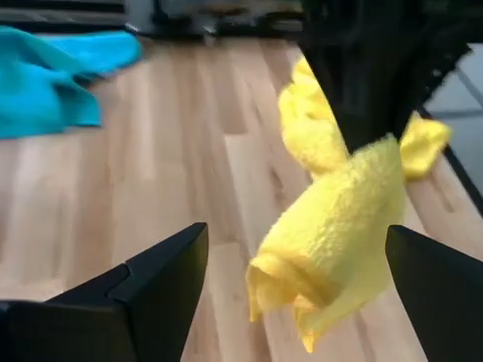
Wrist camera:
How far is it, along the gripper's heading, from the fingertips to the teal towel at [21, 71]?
12 inches

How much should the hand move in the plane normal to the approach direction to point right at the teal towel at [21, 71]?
12 inches left, 2 inches up

